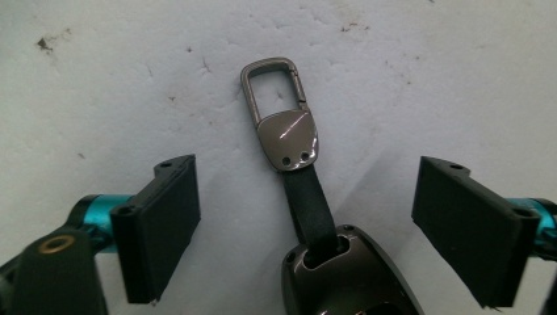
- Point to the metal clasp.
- 279,112
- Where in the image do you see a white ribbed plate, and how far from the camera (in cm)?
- I can't see the white ribbed plate here.
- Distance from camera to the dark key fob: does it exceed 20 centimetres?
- No.
